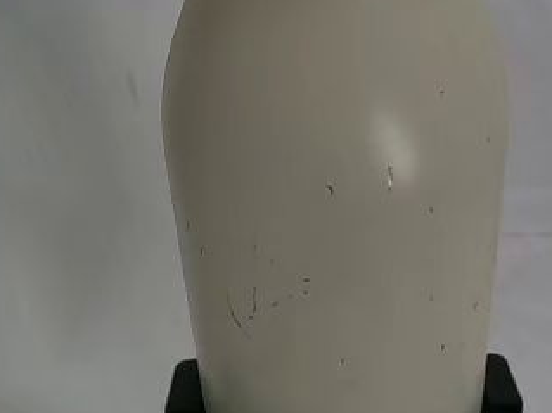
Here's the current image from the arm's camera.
[INFO] proximity winner the surface at <92, 275> vs the thermos at <334, 184>: The thermos at <334, 184>.
[INFO] proximity winner the surface at <398, 332> vs the surface at <535, 154>: The surface at <398, 332>.
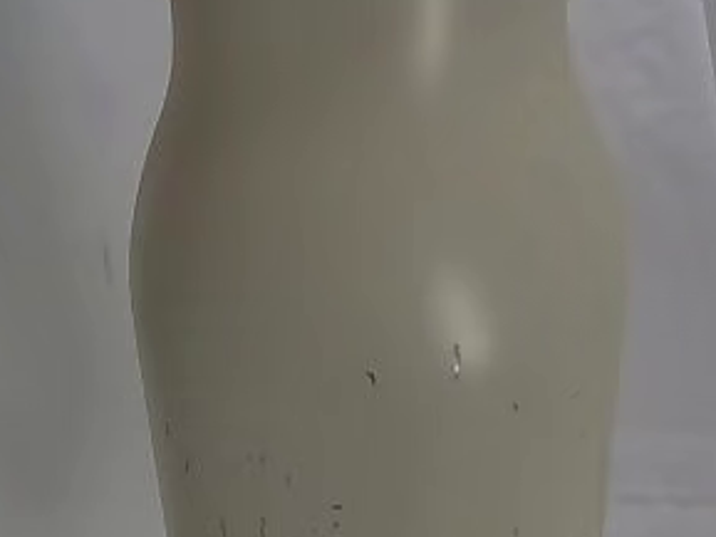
[INFO] proximity winner the surface at <308, 362> vs the surface at <125, 117>: The surface at <308, 362>.
[INFO] proximity winner the surface at <26, 122> vs the surface at <276, 439>: The surface at <276, 439>.
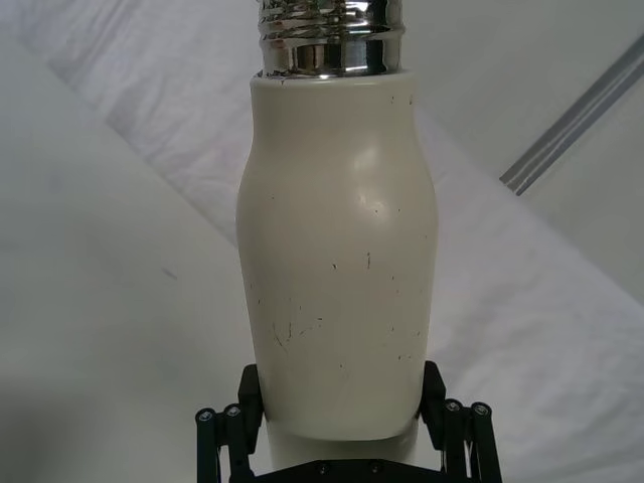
[INFO] proximity winner the thermos at <337, 253> vs the surface at <107, 138>: The thermos at <337, 253>.
[INFO] proximity winner the surface at <166, 453> vs the surface at <614, 466>: The surface at <166, 453>.
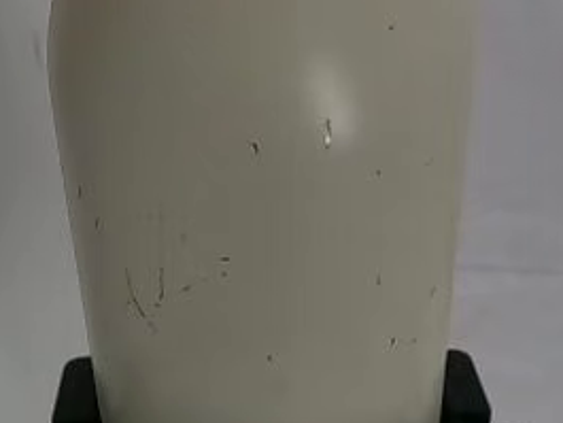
[INFO] proximity winner the surface at <379, 13> vs the surface at <319, 326>: The surface at <379, 13>.
